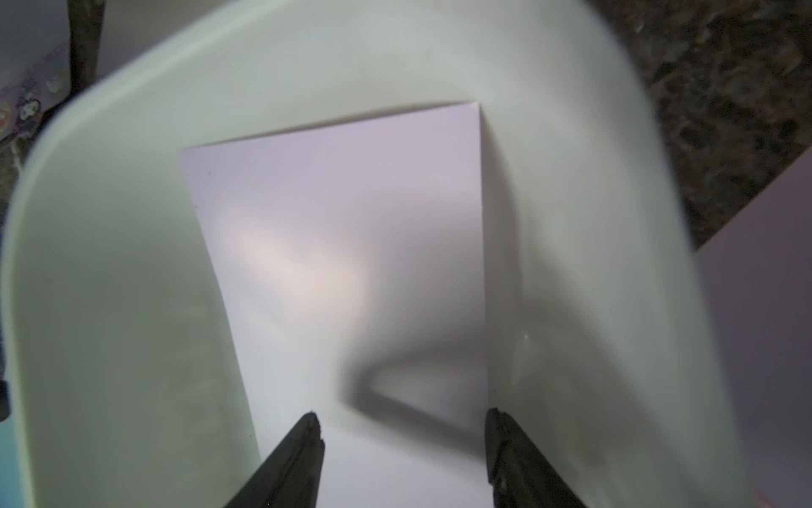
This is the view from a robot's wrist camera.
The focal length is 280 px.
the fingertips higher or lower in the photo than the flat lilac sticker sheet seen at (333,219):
lower
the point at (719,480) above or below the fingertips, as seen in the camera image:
below
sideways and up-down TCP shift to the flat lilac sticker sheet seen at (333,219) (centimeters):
left by 2.4 and up by 5.7
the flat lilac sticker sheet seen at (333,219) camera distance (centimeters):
9.4
